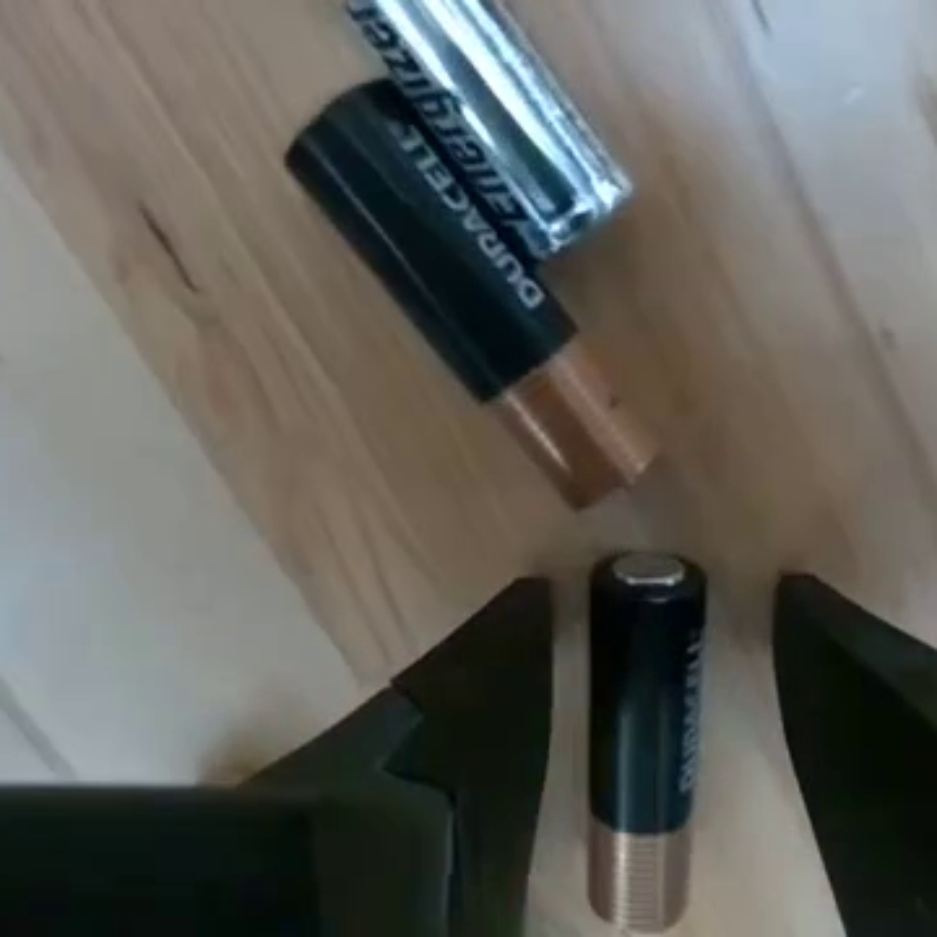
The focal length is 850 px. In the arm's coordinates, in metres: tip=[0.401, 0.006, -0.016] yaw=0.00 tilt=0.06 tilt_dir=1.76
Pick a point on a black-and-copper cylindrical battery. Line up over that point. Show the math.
Black-and-copper cylindrical battery: at (644, 730)
Spot straight below the gripper: (661, 620)
Error right in the picture ≈ -0.003 m
Error up in the picture ≈ -0.004 m
Picture right, in the arm's axes = (cos(yaw), sin(yaw)) = (cos(0.00), sin(0.00)) = (1.000, 0.000)
Picture up, in the arm's axes = (-sin(yaw), cos(yaw)) = (0.000, 1.000)
Move = error right × picture right + error up × picture up = -0.003 × (1.000, 0.000) + (-0.004) × (0.000, 1.000) = (-0.003, -0.004) m
Goal = tip + move = (0.401, 0.006) + (-0.003, -0.004) = (0.398, 0.002) m
Length of the move = √((-0.003)² + (-0.004)²) = 0.005 m
Lined up before moving (within 0.02 m)? 0.005 < 0.02, so yes
